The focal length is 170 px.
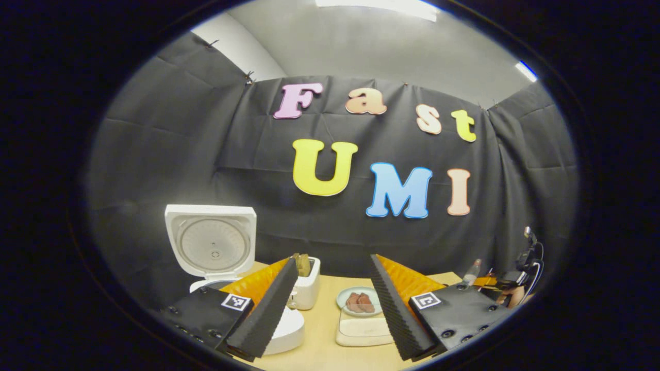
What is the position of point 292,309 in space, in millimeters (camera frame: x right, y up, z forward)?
(-145, -519, 441)

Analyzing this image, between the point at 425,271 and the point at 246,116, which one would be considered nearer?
the point at 425,271

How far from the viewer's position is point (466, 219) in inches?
27.00

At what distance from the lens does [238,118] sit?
36.19 inches

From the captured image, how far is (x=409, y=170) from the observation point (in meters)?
0.809

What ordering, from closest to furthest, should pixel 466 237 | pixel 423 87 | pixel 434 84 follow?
pixel 466 237
pixel 423 87
pixel 434 84

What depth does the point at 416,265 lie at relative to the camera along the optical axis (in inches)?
28.76

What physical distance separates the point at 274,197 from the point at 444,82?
255.7 cm

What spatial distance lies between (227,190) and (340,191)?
0.697 metres

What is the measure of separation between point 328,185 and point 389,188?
0.315 m

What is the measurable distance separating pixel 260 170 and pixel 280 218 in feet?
1.095

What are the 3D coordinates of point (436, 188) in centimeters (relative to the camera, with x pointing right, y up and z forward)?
(57.5, -0.2, 76.6)

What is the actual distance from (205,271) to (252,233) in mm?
233

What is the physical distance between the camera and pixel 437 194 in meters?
0.759

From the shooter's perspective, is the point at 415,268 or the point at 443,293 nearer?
the point at 443,293

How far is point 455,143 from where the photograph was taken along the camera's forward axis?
0.764 m

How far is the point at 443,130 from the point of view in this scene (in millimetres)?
788

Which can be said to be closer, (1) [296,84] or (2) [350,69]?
(1) [296,84]

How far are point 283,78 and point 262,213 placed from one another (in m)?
1.094

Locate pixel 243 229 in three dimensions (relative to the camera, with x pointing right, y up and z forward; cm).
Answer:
(-24.4, -13.0, 39.8)

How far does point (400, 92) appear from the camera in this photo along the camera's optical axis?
0.861 m

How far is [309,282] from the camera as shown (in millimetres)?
462

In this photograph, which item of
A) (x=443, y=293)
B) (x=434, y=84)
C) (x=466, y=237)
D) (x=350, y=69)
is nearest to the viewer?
(x=443, y=293)
